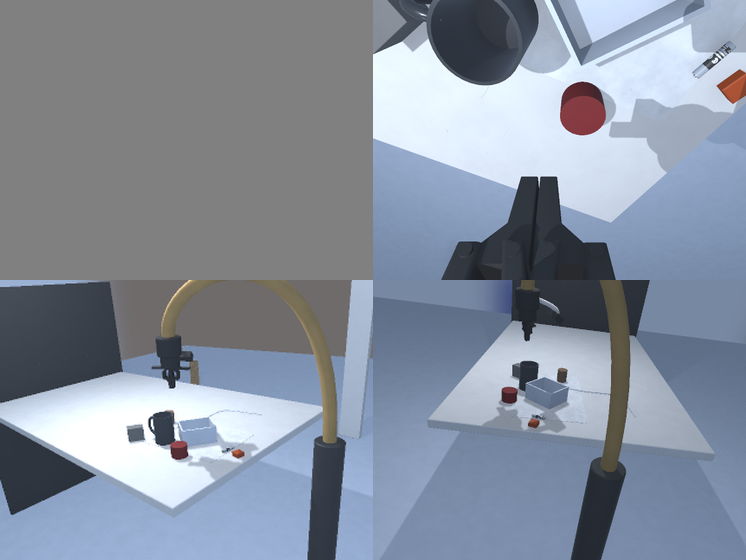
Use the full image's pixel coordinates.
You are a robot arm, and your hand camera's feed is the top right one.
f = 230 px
Is the spot at pixel 402,259 nearer the camera than the cylinder at 582,108, or is it the reverse?
The cylinder at 582,108

Report the depth difference of the spot at pixel 733,263 with respect to the block at 391,24. Use cm. Roughly is fine.
156 centimeters

How far is the battery at 714,59 from me, looking through this camera (cm)? Roughly is fine.
25 centimeters

Tell me the distance from the viewpoint to the spot at pixel 699,255. Use cm. Roughly is fine.
173 centimeters

Depth reading at the mug at 478,35 (cm)? Roughly is fine.
24 centimeters

From the viewpoint of this shot, is the spot at pixel 473,17 under 32 centimeters away? (yes/no)
Yes

What distance separates the spot at pixel 424,198 from the camera (cm)? Roughly is fine.
148 centimeters

